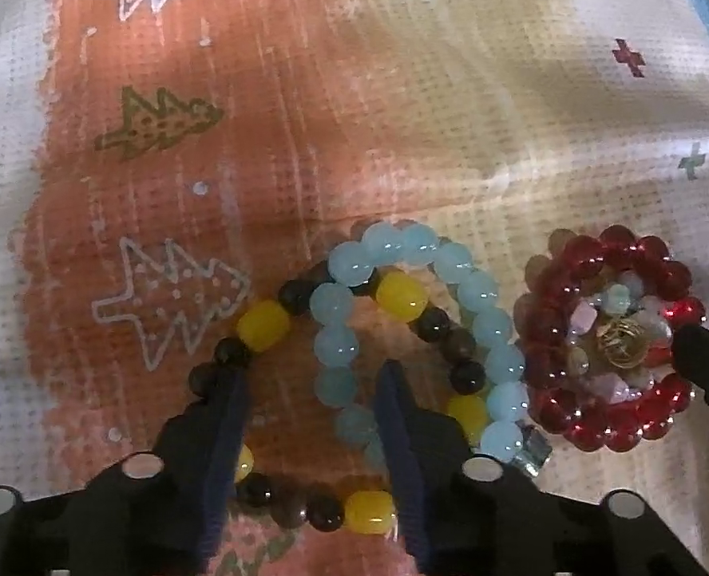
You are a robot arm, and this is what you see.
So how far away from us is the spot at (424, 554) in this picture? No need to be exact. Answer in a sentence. The camera is separated from the spot at (424, 554) by 3 in.
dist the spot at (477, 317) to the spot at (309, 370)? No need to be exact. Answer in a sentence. The spot at (477, 317) and the spot at (309, 370) sit about 2 in from each other.
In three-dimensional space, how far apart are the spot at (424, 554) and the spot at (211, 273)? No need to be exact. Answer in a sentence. The vector from the spot at (424, 554) to the spot at (211, 273) has a length of 3 in.
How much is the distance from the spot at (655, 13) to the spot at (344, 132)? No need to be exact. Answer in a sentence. The estimated distance from the spot at (344, 132) to the spot at (655, 13) is 7 in.
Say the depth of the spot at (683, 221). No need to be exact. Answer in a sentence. The camera sees the spot at (683, 221) at a depth of 6 in.
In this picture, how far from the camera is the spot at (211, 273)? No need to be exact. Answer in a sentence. From the look of it, the spot at (211, 273) is 5 in from the camera.
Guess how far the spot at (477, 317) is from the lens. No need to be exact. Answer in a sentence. In this image, the depth of the spot at (477, 317) is roughly 5 in.
